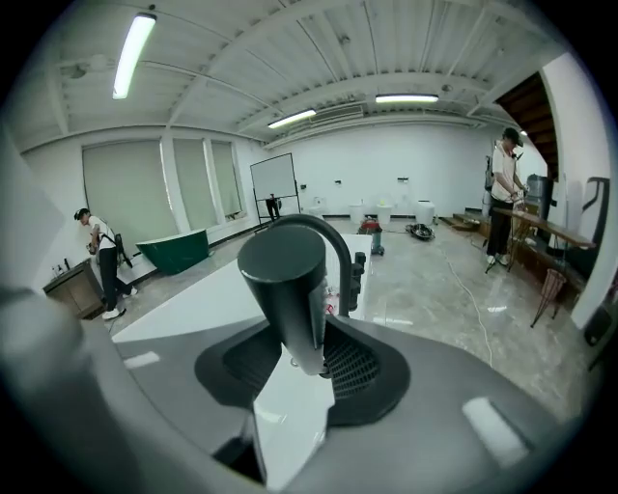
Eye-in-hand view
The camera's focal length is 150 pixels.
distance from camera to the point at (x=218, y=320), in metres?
approx. 0.70 m
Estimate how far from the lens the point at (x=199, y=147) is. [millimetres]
approx. 2747 mm
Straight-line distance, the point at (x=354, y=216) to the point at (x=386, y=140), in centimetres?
approx. 235 cm
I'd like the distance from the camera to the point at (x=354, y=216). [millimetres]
approx. 3712 mm
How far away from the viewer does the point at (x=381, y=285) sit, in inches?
approx. 55 in
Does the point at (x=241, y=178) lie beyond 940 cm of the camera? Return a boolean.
false
